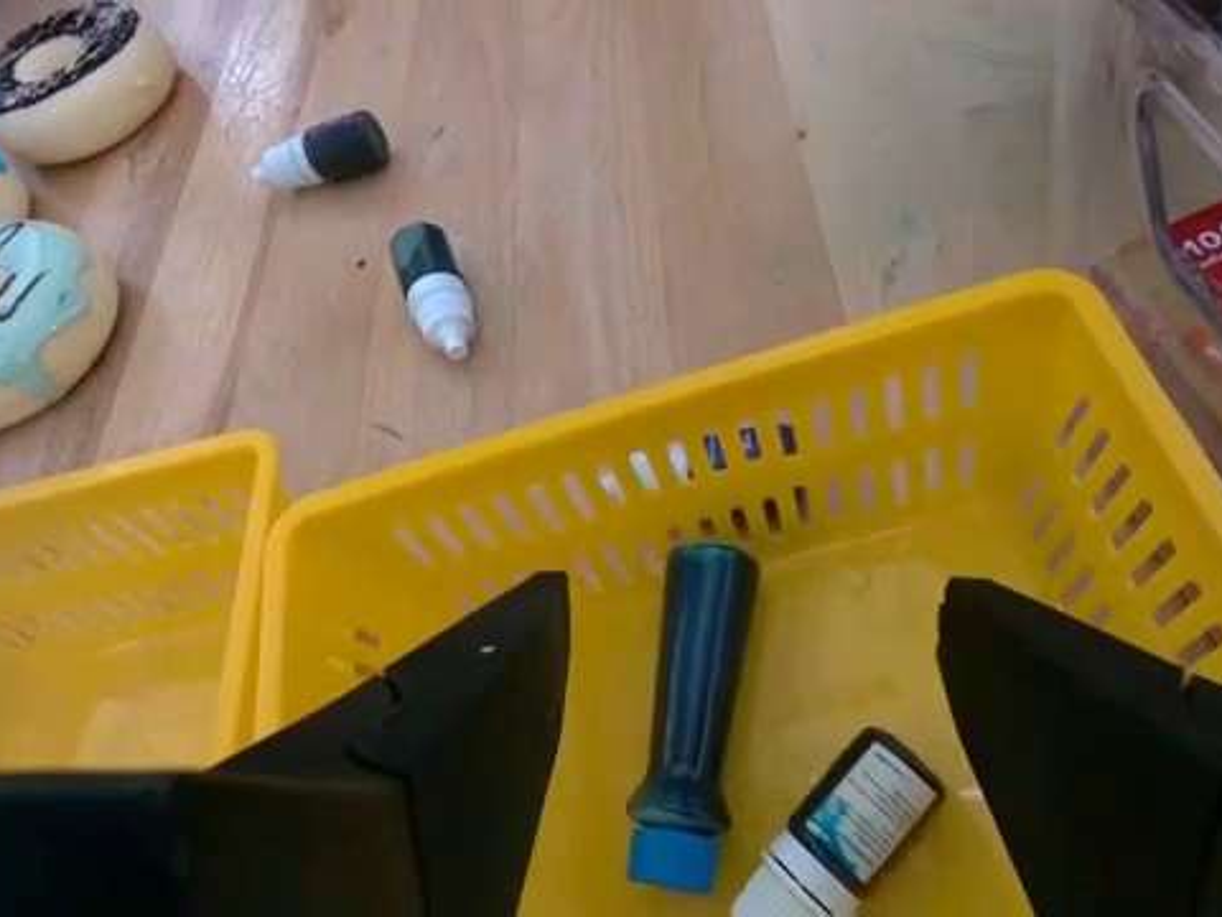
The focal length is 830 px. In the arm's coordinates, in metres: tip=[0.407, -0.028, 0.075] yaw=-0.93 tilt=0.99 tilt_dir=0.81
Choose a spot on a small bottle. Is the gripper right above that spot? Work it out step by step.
Small bottle: pixel (841, 821)
Going straight down, the gripper lands at: (809, 748)
Error right in the image ≈ 0.005 m
Error up in the image ≈ -0.016 m
Image right, in the arm's axes = (cos(yaw), sin(yaw)) = (cos(-0.93), sin(-0.93)) = (0.598, -0.802)
Image up, in the arm's axes = (-sin(yaw), cos(yaw)) = (0.802, 0.598)
Move = error right × image right + error up × image up = 0.005 × (0.598, -0.802) + (-0.016) × (0.802, 0.598) = (-0.010, -0.014) m
New position = tip + move = (0.407, -0.028) + (-0.010, -0.014) = (0.397, -0.042) m
Distance to move = √((-0.010)² + (-0.014)²) = 0.017 m
Lined up (within 0.02 m)? 0.017 < 0.02, so yes
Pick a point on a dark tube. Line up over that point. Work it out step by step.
Dark tube: pixel (686, 706)
Going straight down, the gripper lands at: (809, 748)
Error right in the image ≈ -0.021 m
Error up in the image ≈ 0.006 m
Image right, in the arm's axes = (cos(yaw), sin(yaw)) = (cos(-0.93), sin(-0.93)) = (0.598, -0.802)
Image up, in the arm's axes = (-sin(yaw), cos(yaw)) = (0.802, 0.598)
Move = error right × image right + error up × image up = -0.021 × (0.598, -0.802) + 0.006 × (0.802, 0.598) = (-0.008, 0.020) m
New position = tip + move = (0.407, -0.028) + (-0.008, 0.020) = (0.399, -0.008) m
Distance to move = √((-0.008)² + 0.020²) = 0.022 m
Lined up already (within 0.02 m)? 0.022 ≥ 0.02, so no
